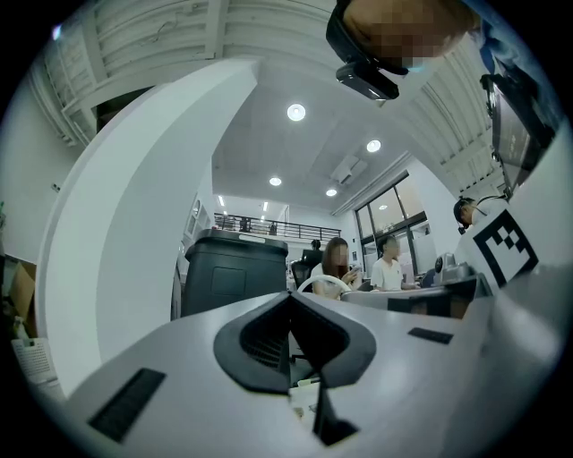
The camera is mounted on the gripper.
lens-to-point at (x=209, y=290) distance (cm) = 51
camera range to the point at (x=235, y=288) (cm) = 58
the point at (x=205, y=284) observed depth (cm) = 52
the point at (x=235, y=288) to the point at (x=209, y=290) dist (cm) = 12
